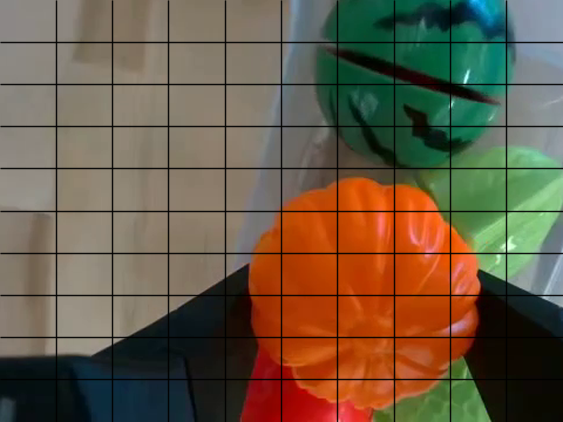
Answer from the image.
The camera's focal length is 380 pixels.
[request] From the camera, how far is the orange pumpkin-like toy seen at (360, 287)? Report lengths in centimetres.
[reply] 7.4
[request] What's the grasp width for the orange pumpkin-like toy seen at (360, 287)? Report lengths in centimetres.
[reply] 4.9
